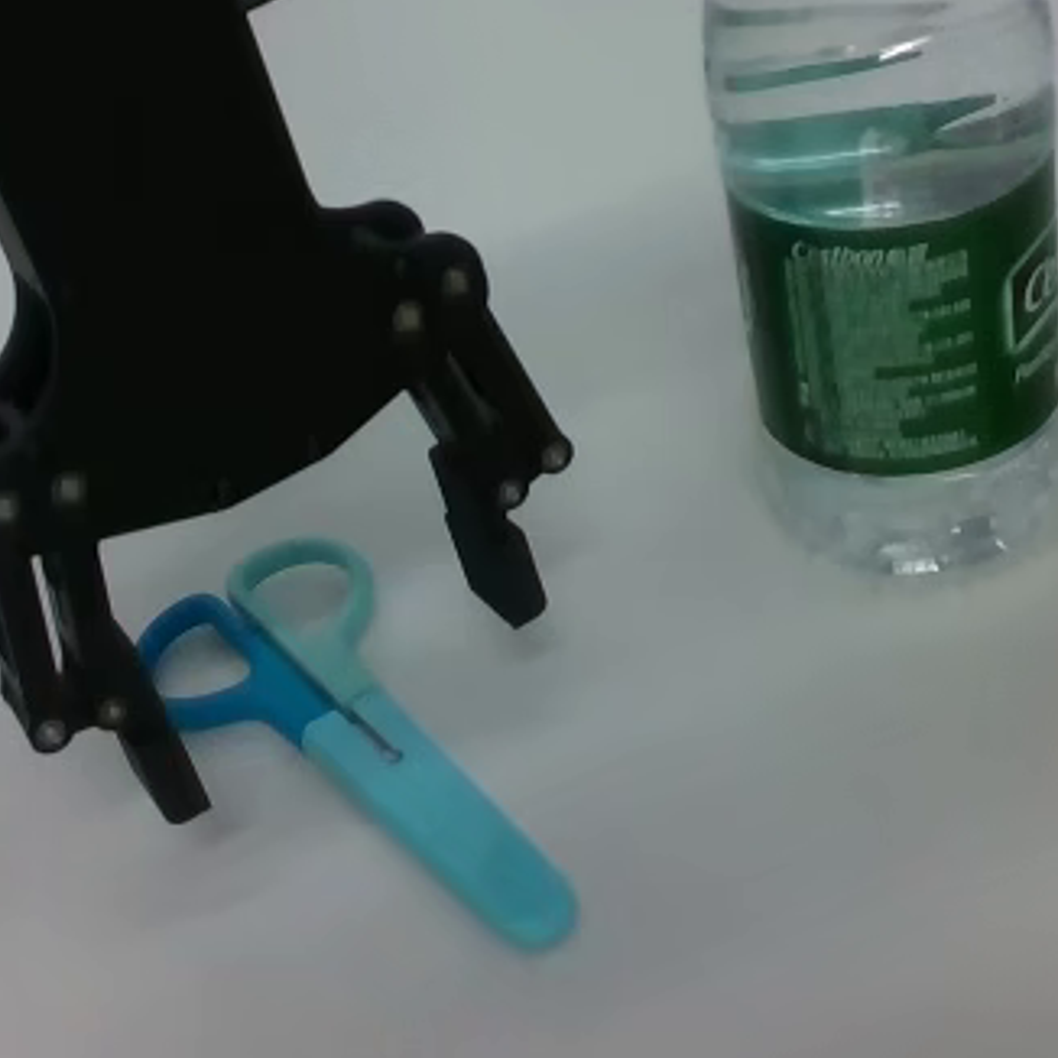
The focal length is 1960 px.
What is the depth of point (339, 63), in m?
0.64
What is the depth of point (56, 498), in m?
0.30
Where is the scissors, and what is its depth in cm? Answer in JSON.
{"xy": [309, 683], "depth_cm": 37.6}
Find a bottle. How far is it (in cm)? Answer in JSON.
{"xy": [877, 47], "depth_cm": 32.1}
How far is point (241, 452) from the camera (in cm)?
30.7
